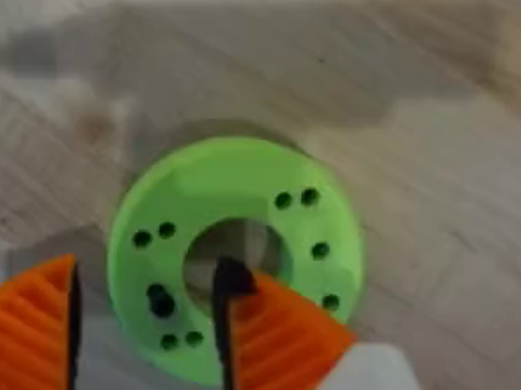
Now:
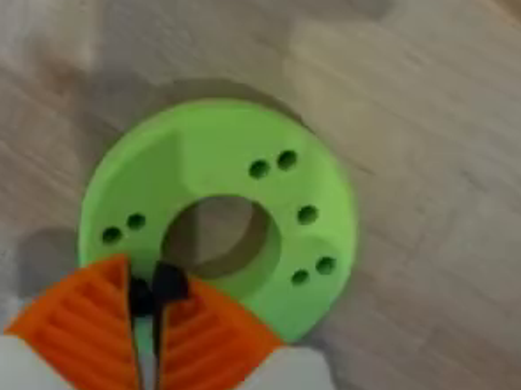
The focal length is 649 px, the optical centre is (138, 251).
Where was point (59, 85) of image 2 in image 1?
[92, 136]
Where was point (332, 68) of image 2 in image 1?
[333, 132]
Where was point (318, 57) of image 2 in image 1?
[320, 122]
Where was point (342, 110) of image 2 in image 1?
[343, 170]
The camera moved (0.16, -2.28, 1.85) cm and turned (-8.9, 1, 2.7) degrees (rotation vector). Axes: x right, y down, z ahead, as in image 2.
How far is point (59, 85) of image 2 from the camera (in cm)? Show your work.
In image 1: (92, 136)
Lens distortion: small
With the camera's turn undone = (92, 136) rotated by (8.9, -1, -2.7) degrees = (70, 31)
Disparity in y = 31 - 85 = -54 px
Pixels from centre = 31 - 251 = -220 px
Depth = (focal length * move down - pixels from centre * move ahead) / disparity = (649 * (-2.28) - (-220) * 1.85) / (-54) = (-1479.72 - (-407)) / (-54) = -1072.72 / (-54) = 19.9 cm
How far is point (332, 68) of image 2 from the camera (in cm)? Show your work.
In image 1: (333, 132)
Lens distortion: small
With the camera's turn undone = (333, 132) rotated by (8.9, -1, -2.7) degrees = (320, 15)
Disparity in y = 15 - 68 = -53 px
Pixels from centre = 15 - 251 = -236 px
Depth = (focal length * move down - pixels from centre * move ahead) / disparity = (649 * (-2.28) - (-236) * 1.85) / (-53) = (-1479.72 - (-436.6)) / (-53) = -1043.12 / (-53) = 19.7 cm
